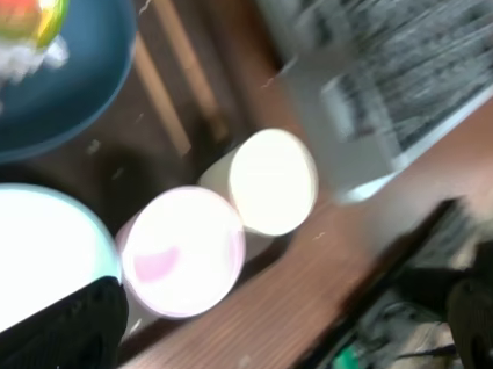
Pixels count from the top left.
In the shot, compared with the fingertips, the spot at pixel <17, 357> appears lower.
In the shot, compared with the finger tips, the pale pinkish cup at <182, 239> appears higher.
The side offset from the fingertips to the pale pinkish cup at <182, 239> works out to 6.7 cm to the left.
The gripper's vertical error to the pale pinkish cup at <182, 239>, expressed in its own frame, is 7.8 cm down.
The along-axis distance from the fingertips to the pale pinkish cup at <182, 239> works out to 12.8 cm.
